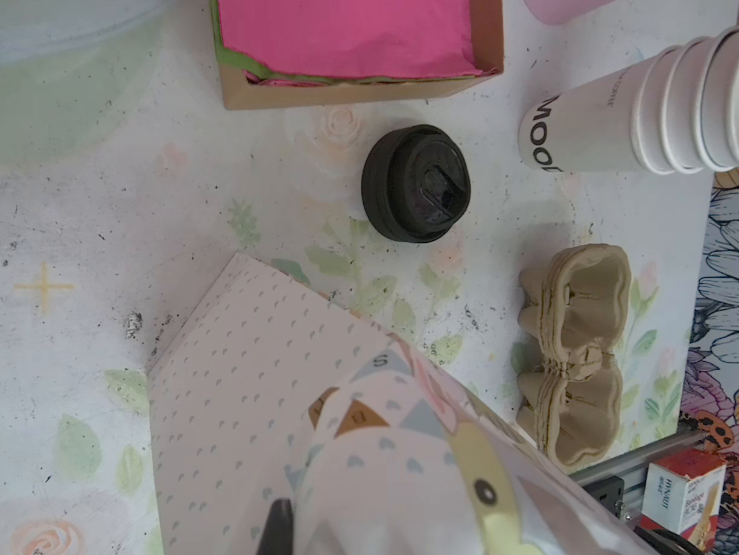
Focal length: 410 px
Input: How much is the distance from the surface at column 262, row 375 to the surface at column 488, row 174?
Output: The surface at column 262, row 375 and the surface at column 488, row 174 sit about 328 millimeters from each other.
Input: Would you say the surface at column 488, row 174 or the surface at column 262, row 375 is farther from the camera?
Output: Between the surface at column 488, row 174 and the surface at column 262, row 375, the object deeper in the scene is the surface at column 488, row 174.
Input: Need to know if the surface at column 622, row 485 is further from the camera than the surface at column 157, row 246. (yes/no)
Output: yes
